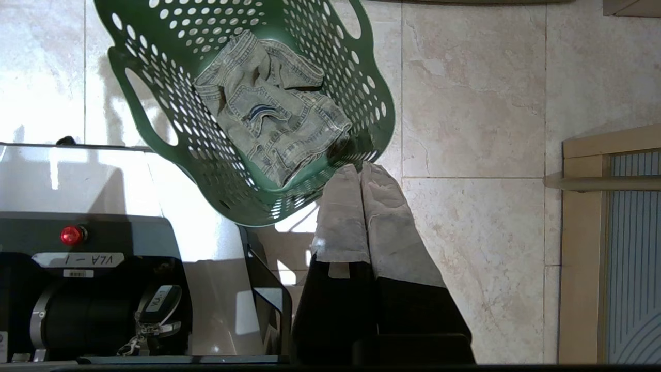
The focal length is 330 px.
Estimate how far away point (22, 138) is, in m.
0.689
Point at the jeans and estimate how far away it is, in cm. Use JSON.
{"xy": [273, 119], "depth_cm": 66.4}
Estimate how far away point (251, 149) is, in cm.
71.1
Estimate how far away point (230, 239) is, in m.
0.484
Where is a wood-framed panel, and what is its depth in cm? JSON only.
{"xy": [584, 206], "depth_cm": 72.0}
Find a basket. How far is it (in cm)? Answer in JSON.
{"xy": [181, 41], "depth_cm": 60.4}
